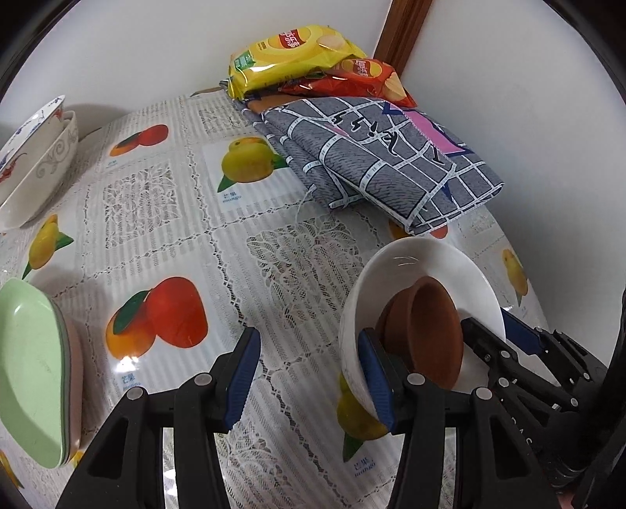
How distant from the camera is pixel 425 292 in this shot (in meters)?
0.133

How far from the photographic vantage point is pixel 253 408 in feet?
0.434

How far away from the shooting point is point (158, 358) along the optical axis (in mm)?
131

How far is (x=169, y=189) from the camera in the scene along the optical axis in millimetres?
187

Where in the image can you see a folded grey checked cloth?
[379,156]

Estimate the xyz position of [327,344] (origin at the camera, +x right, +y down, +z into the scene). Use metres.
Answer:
(0.012, 0.049, 0.159)

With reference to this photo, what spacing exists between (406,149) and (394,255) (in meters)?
0.174

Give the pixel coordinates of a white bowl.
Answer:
(426, 269)

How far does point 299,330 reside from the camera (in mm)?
159

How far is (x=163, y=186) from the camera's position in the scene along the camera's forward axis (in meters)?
0.187

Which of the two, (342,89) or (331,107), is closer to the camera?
(331,107)

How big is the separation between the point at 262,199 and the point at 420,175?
0.155 meters

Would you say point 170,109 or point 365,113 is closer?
point 365,113

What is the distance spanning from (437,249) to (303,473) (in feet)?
0.567

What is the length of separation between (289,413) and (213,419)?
8.7cm

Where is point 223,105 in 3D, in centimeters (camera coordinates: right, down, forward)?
(-11.9, -23.3, 26.2)

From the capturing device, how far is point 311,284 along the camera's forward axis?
173mm

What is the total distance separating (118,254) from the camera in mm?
153

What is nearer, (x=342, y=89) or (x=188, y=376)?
(x=188, y=376)
